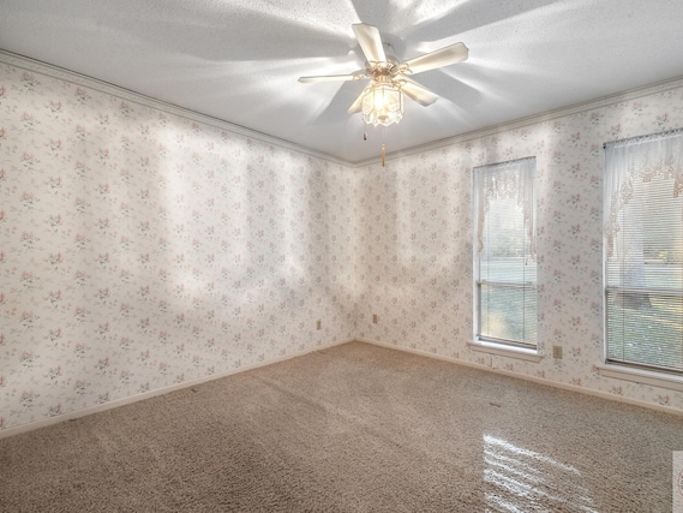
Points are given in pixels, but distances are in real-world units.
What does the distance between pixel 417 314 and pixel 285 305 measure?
1.56 m

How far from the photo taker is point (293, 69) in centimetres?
238

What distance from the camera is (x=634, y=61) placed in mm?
2186

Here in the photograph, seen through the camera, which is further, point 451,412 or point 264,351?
point 264,351

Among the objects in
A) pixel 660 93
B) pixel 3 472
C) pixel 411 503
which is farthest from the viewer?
pixel 660 93

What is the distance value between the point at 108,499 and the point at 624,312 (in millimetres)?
3684

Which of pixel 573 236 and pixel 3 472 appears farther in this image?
pixel 573 236

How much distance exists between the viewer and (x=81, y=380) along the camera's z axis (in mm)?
2588

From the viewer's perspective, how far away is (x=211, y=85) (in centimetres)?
265

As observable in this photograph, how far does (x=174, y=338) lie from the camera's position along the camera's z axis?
3062 mm

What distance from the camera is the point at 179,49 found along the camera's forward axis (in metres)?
2.20

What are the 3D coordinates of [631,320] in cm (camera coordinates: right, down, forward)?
(237, 52, 264)

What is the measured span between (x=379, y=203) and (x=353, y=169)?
0.67 metres

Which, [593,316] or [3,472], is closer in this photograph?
[3,472]

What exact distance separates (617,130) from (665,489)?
8.21ft

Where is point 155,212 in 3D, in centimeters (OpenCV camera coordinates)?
(-156, -37, 294)

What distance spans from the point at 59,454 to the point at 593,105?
4.58 m

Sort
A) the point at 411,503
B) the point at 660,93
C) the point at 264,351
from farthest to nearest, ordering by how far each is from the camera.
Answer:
the point at 264,351
the point at 660,93
the point at 411,503

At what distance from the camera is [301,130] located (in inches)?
139

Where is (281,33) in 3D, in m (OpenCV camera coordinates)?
(-0.35, -1.31, 2.00)

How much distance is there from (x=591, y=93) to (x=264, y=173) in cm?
305

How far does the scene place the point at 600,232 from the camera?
273cm

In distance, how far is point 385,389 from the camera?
2.98 m
